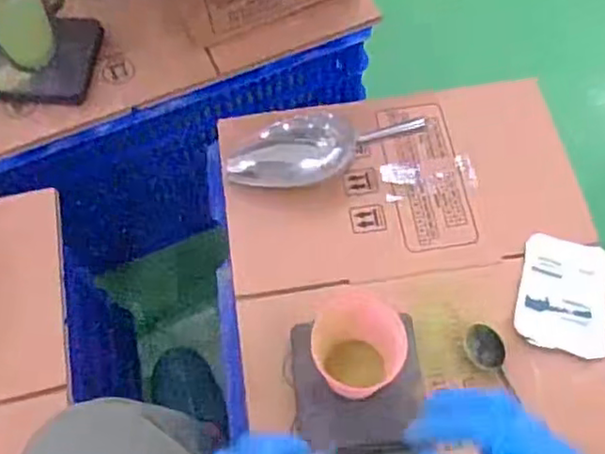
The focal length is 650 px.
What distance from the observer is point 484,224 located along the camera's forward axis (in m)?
0.75

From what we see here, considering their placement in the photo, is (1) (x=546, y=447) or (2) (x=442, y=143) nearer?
(1) (x=546, y=447)

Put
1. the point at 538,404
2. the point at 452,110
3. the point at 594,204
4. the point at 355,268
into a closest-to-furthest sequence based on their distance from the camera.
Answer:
the point at 538,404, the point at 355,268, the point at 452,110, the point at 594,204

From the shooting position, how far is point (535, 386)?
0.66 metres

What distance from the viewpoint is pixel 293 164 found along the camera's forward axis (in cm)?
75.6

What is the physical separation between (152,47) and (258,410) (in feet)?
1.59

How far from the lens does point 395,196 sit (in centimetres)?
76.2

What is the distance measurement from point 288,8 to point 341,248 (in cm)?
33.3

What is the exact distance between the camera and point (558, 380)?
67.0 centimetres

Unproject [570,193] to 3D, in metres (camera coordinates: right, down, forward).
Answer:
(0.324, -0.041, 0.771)

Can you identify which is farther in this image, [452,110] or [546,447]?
[452,110]

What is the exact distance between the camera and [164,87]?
0.85 metres

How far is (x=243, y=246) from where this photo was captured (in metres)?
0.73

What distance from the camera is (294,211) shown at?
75.7 cm

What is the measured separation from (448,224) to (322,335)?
8.55 inches

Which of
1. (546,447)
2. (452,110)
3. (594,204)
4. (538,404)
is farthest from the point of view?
(594,204)

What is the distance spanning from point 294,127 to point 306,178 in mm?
62

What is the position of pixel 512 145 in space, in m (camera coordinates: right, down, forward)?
(0.259, -0.101, 0.790)

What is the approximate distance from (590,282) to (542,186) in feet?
0.43

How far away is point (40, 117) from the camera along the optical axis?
2.762 feet

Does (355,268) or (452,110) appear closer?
(355,268)

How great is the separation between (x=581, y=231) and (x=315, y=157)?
325 mm

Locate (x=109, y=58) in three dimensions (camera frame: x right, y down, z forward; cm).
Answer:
(-25.2, -22.0, 85.4)
